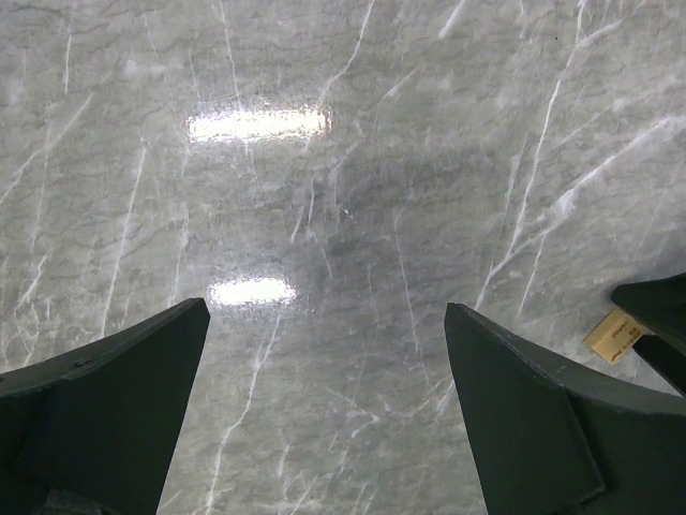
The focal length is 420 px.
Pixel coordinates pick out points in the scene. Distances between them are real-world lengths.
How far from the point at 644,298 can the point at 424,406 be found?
157 mm

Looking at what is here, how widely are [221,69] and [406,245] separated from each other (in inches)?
6.01

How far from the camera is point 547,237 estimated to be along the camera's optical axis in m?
0.28

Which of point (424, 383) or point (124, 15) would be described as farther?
point (424, 383)

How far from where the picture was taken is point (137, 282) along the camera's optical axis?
10.45 inches

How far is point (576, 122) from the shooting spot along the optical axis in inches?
10.22

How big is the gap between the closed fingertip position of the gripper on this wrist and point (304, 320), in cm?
13.2

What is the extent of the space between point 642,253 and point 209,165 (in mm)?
290

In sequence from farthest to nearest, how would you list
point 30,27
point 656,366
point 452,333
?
1. point 656,366
2. point 30,27
3. point 452,333

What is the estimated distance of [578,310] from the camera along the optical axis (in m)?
0.29

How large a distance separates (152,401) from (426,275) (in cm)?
20.0

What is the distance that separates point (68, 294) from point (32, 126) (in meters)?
0.10

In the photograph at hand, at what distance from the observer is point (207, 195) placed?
0.839 ft

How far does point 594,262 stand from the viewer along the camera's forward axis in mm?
281

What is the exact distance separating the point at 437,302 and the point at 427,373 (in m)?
0.05

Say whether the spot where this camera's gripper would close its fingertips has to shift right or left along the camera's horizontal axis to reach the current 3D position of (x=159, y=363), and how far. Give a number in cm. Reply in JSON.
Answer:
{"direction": "left", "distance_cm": 4.3}

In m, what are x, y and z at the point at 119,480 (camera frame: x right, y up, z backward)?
(-0.050, -0.049, -0.093)

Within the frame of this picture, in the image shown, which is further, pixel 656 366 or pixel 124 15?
pixel 656 366

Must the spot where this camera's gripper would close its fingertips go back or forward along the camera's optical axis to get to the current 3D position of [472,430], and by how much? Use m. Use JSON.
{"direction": "back", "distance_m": 0.029}

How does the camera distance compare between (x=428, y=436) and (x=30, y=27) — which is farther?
(x=428, y=436)

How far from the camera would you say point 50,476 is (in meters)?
0.07

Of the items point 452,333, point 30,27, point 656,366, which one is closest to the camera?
point 452,333

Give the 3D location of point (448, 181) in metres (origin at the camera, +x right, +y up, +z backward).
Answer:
(0.067, 0.049, -0.263)

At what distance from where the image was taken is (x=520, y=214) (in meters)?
0.27

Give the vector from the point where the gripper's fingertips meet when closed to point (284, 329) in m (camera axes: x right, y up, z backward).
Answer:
(-0.032, -0.029, -0.129)

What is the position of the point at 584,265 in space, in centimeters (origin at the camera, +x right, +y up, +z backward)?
(16.4, -0.4, -28.2)

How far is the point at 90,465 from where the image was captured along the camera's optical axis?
82 mm
